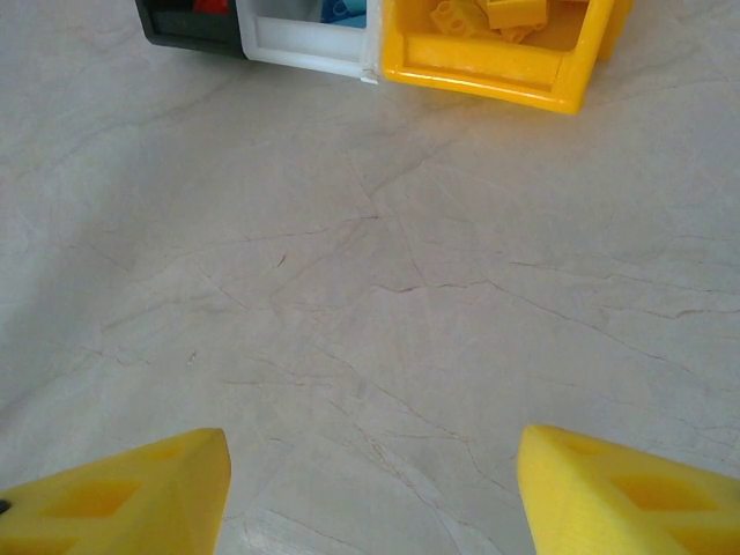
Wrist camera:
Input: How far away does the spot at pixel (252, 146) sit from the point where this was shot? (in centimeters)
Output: I'd say 34.9 centimeters.
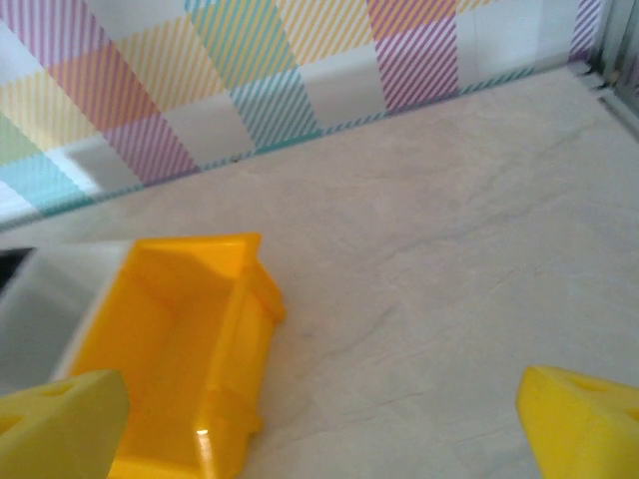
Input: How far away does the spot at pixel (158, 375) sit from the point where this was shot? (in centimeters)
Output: I'd say 33.7 centimeters.
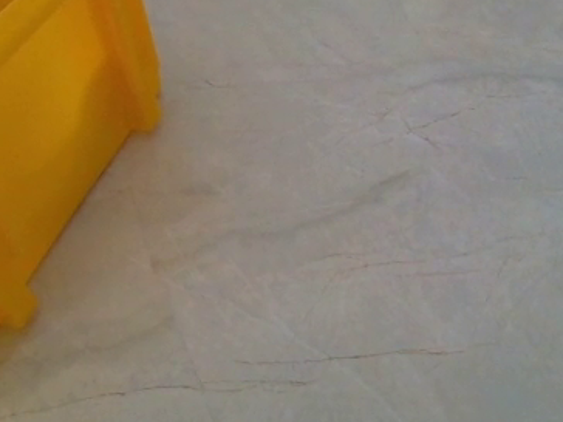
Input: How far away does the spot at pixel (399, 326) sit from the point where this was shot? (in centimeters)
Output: I'd say 17.9 centimeters.
